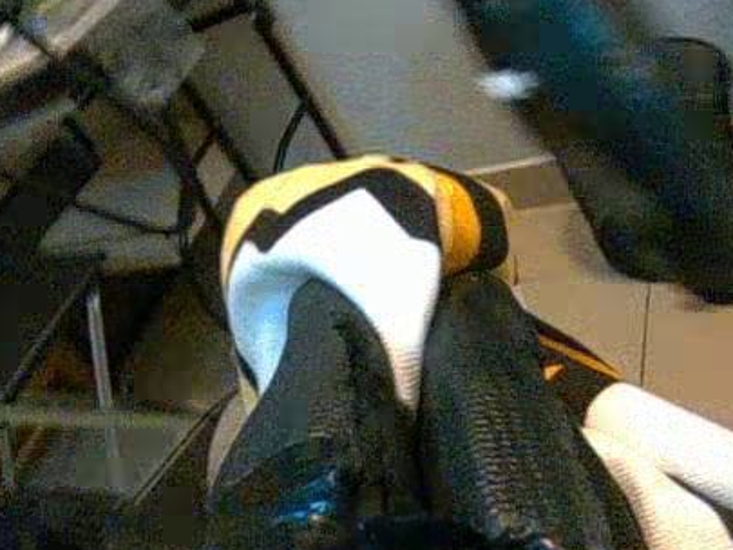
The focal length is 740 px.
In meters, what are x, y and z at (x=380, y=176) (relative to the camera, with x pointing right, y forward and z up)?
(0.002, 0.093, 0.013)

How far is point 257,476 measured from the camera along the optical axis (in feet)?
0.21

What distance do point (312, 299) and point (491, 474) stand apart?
0.03m

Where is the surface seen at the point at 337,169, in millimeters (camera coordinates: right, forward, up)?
(-4, 100, 15)

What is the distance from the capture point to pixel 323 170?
103 mm

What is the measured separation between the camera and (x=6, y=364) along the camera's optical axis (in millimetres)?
852

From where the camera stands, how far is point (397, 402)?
2.80 inches

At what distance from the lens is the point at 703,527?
0.262ft

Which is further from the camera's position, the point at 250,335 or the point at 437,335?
the point at 250,335

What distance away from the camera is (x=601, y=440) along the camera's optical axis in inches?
3.49

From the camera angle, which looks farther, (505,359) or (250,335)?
(250,335)

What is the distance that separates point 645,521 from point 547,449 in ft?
0.08

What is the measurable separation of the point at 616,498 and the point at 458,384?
1.01 inches

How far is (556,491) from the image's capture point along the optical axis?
0.200ft

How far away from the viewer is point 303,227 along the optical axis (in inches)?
3.77

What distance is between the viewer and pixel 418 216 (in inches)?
3.40

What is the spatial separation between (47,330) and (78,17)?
417mm

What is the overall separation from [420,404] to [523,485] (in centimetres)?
1.5

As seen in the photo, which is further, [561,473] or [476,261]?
[476,261]

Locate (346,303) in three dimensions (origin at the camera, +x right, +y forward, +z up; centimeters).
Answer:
(-0.3, 8.3, -0.3)
